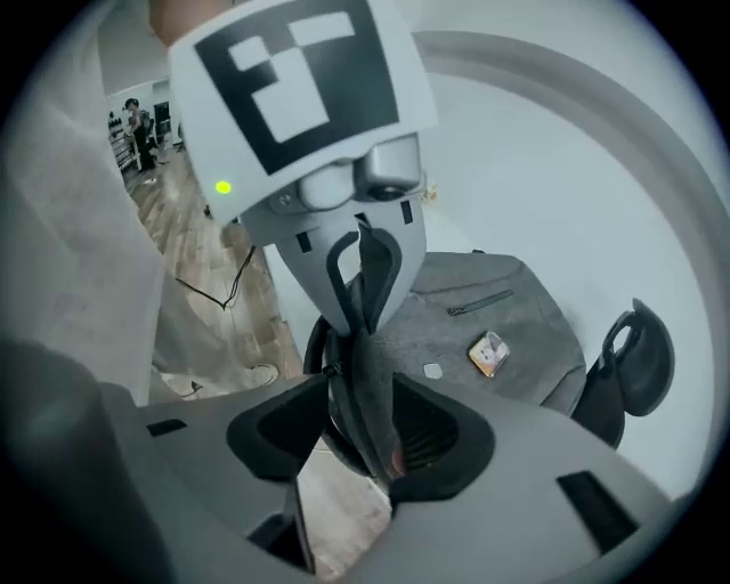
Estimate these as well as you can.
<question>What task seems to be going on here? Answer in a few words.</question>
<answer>Handling a bag's zipper with grippers</answer>
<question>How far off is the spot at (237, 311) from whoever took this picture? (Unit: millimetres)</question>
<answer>898</answer>
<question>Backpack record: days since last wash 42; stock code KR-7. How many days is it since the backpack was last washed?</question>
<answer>The backpack was last washed 42 days ago.</answer>
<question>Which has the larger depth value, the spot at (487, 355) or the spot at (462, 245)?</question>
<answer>spot at (462, 245)</answer>
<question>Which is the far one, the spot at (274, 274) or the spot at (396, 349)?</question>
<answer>spot at (274, 274)</answer>
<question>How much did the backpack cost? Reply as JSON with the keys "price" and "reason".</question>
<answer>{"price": null, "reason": "The photo does not show what the backpack cost."}</answer>
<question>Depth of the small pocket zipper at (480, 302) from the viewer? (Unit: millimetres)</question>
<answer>243</answer>
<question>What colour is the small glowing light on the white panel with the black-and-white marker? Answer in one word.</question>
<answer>Yellow</answer>
